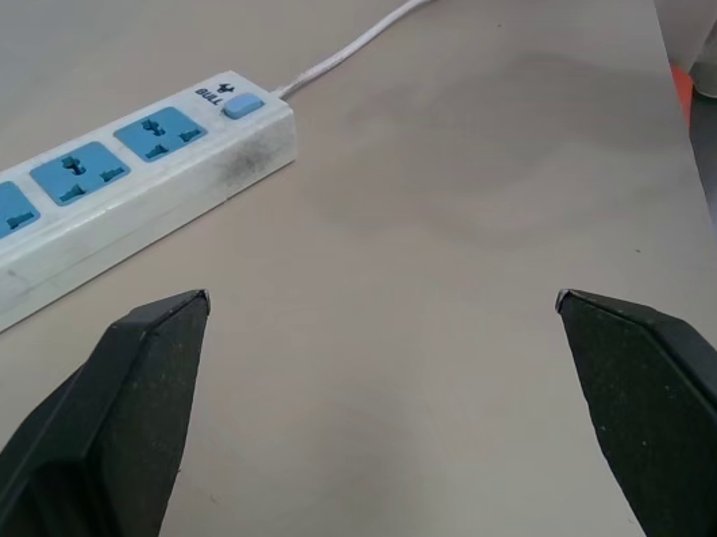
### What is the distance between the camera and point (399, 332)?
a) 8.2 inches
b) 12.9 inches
a)

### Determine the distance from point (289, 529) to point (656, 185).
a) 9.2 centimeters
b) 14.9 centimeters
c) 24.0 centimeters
c)

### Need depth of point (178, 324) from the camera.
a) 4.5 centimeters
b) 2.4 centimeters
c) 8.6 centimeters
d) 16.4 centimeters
c)

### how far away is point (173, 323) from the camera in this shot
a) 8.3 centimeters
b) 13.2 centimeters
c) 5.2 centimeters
a)

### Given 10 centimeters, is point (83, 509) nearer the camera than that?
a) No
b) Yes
b)

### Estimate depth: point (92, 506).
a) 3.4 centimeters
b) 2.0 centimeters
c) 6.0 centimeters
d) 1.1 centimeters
c)

